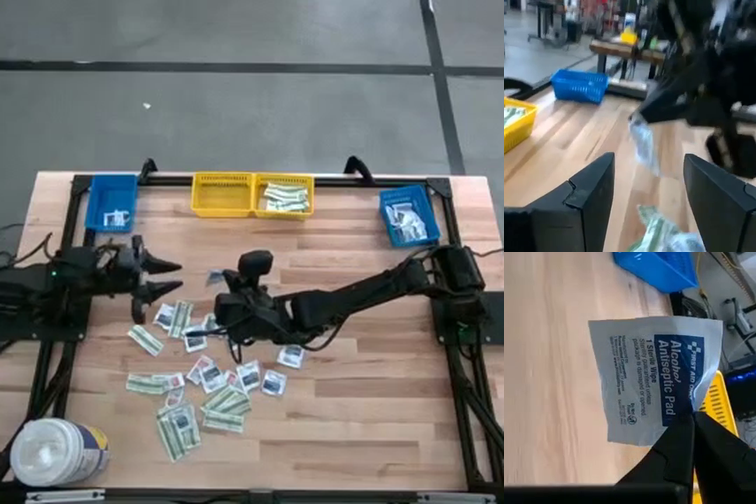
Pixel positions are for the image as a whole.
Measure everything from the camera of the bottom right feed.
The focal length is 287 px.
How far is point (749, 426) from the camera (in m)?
2.978
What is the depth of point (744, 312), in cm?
367.0
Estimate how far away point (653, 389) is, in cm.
11.1
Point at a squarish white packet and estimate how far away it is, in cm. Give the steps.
Pixel: (656, 379)
Opposite edges: (601, 384), (711, 377)
Apparent size = √((711 - 601)² + (384 - 377)²) = 110 px
Physical size ≈ 4.5 cm
Distance from the camera = focal length × physical size / apparent size = 287 × 4.5 / 110 = 11.7 cm
